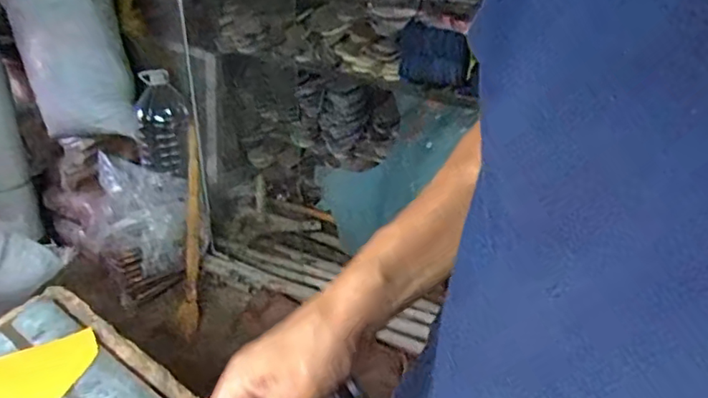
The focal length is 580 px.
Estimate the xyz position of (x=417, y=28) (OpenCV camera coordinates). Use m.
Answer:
(0.167, -0.451, 1.519)

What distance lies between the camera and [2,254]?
3.861 feet

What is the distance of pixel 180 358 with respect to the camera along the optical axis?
167.6cm

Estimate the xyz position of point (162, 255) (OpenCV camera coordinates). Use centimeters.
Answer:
(-60.3, 17.9, 181.2)

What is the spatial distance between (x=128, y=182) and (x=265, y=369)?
164.5 cm

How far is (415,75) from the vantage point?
61.30 inches

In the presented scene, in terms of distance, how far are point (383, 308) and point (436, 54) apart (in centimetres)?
120.3

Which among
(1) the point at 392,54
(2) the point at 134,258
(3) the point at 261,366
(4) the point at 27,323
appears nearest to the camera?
(3) the point at 261,366

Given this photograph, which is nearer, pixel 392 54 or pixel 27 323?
pixel 27 323

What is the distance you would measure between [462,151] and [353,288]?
0.135m

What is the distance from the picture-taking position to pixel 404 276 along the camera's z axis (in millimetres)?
392

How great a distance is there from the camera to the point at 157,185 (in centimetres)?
182.1

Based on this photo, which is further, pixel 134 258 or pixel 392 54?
pixel 134 258

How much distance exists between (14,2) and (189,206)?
0.833 m

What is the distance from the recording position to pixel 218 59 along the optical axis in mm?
1770

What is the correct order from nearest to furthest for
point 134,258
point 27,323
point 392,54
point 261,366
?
point 261,366 → point 27,323 → point 392,54 → point 134,258

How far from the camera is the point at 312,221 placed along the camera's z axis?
191.8 cm

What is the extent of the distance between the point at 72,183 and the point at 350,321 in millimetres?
1857

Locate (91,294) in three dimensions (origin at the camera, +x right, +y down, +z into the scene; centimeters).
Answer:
(-80.6, 29.4, 176.7)

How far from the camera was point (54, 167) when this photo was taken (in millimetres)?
1954

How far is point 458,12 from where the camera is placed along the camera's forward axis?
1.364m

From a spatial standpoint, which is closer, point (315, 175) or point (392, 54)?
point (392, 54)

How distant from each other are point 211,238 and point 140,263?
0.228 metres
